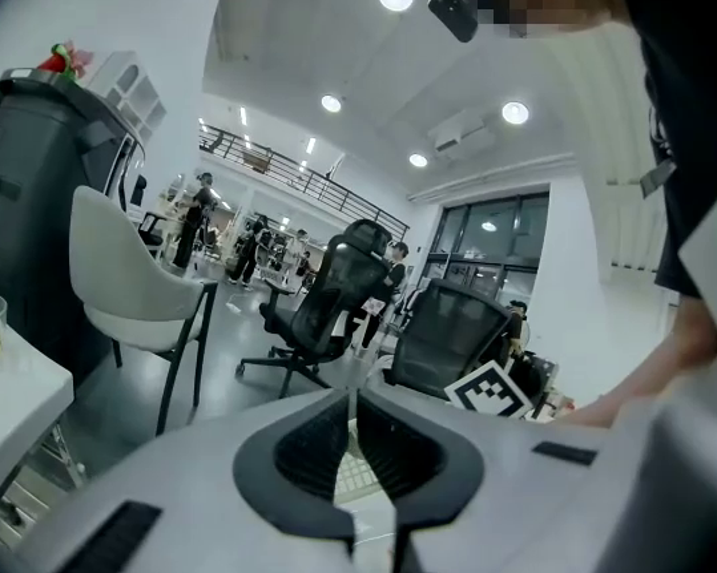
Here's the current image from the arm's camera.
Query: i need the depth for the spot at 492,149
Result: ~4.13 metres
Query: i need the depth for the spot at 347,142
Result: ~5.55 metres
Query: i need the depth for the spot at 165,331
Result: ~0.46 metres
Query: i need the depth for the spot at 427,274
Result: ~6.29 metres
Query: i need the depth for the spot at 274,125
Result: ~5.02 metres
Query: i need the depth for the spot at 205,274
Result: ~3.19 metres
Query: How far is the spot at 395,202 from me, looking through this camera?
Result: ~6.92 metres
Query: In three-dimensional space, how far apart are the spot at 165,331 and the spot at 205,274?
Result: ~3.56 metres
